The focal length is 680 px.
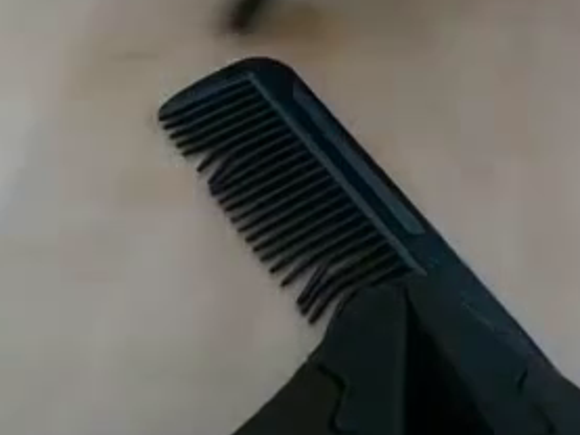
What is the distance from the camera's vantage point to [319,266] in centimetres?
11.6

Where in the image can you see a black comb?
[283,187]

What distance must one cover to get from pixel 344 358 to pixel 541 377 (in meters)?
0.021

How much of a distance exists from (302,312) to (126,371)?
0.028m

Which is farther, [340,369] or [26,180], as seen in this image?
[26,180]

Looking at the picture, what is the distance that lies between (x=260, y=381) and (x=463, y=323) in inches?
1.34

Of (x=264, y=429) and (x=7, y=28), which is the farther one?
(x=7, y=28)

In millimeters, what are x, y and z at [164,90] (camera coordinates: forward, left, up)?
(132, 24, 25)

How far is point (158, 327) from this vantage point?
10.9 centimetres

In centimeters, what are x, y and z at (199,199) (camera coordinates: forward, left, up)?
(12.2, 1.6, 0.3)

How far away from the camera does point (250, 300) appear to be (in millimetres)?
113

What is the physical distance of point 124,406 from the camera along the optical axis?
0.101 metres

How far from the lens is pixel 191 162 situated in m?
0.125

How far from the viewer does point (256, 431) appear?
64 mm

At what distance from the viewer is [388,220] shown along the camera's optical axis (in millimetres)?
121

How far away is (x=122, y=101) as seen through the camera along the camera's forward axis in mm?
129

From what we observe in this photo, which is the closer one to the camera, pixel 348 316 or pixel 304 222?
pixel 348 316

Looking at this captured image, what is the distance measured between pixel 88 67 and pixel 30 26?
0.016 metres
